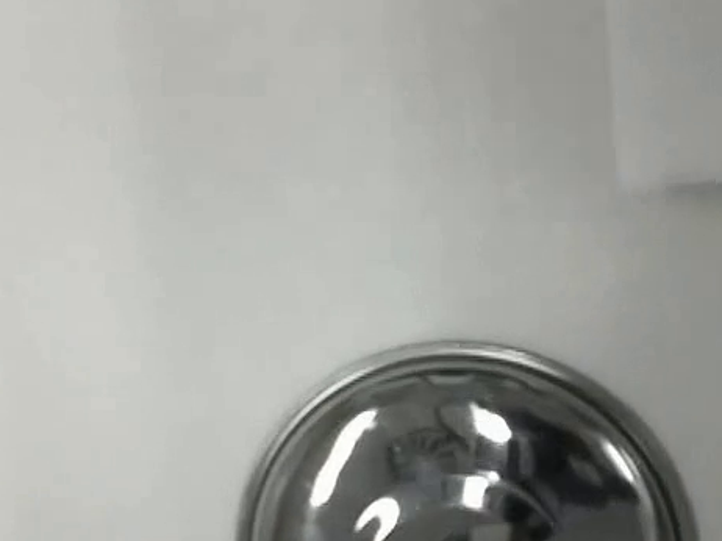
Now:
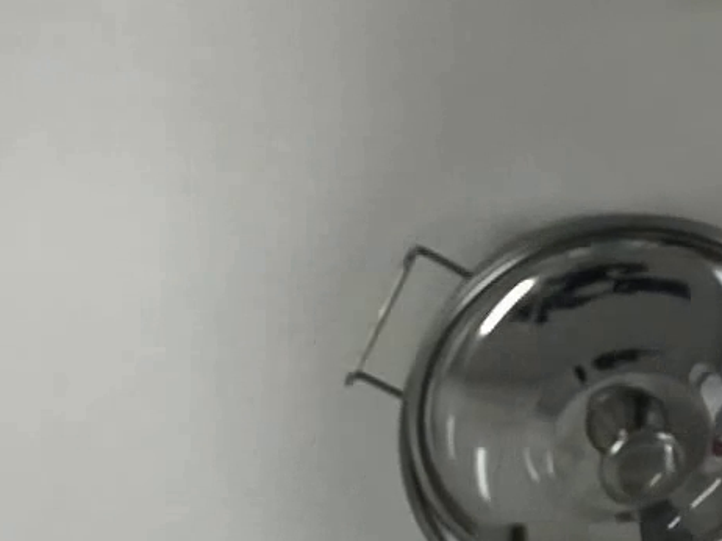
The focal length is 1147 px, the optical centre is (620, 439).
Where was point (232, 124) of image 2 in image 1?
[721, 433]
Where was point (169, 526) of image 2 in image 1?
out of view
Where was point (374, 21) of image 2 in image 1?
out of view
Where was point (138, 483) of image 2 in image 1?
out of view
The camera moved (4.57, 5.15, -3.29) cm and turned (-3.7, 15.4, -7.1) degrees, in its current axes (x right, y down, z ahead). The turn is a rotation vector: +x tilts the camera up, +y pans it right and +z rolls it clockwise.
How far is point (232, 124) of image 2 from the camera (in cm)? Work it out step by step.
In image 1: (721, 433)
Lens distortion: small
Without the rotation = (721, 433) rotated by (3.7, -15.4, 7.1) degrees = (415, 351)
Shift in y = 351 - 124 = 227 px
Pixels from centre = 351 - 439 = -88 px
Depth = (focal length * move down - pixels from centre * move ahead) / shift = (1147 * 5.15 - (-88) * (-3.29)) / 227 = (5907.05 - 289.52) / 227 = 5617.53 / 227 = 24.7 cm
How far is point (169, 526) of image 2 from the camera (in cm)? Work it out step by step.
In image 1: out of view, so can't triangulate
Estimated depth ≈ 27.8 cm
